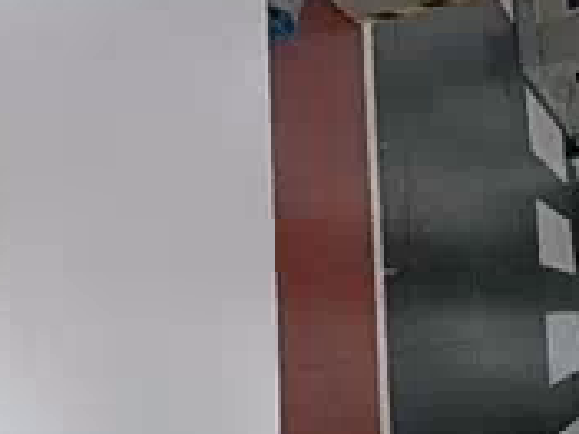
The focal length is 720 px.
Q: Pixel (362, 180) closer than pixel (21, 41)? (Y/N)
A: N
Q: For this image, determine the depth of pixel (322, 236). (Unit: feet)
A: 8.4 feet
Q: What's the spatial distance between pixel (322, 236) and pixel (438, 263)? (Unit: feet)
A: 4.5 feet
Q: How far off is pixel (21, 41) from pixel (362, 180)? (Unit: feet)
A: 8.9 feet
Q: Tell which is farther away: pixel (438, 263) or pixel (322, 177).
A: pixel (438, 263)
